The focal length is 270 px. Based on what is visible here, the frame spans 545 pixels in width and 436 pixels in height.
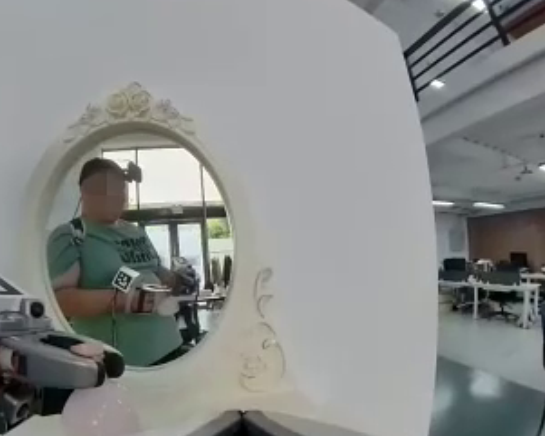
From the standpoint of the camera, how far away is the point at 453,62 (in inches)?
110.28

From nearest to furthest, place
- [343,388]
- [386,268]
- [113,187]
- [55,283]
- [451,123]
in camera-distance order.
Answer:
[55,283] → [113,187] → [343,388] → [386,268] → [451,123]

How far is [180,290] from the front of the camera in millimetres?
593

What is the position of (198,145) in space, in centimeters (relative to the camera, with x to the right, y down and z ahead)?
(-16.9, -17.3, 63.1)

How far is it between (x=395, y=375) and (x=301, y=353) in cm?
36.4

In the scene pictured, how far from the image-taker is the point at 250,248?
2.065 feet

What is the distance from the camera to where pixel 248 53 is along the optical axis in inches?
29.36

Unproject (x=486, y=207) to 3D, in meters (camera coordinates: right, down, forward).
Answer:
(4.647, -0.428, 5.387)

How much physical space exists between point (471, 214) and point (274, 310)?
680.6 centimetres

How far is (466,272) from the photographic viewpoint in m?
5.141

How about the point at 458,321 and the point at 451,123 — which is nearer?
the point at 451,123

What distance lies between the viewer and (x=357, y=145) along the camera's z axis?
32.37 inches

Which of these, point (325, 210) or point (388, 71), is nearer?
point (325, 210)

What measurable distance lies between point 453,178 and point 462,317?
103.80 inches

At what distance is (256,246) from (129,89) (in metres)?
0.482

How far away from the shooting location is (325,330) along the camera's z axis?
2.246 ft

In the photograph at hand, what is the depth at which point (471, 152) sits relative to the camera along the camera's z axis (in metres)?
3.388

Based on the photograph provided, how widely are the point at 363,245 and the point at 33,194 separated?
84.7 centimetres

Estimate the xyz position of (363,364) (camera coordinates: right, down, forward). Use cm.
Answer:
(27.5, 41.3, 70.9)

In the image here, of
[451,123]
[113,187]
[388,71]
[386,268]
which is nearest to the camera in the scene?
[113,187]

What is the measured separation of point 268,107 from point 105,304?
25.28 inches

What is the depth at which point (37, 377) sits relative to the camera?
5.90 inches

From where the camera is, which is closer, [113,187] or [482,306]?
[113,187]
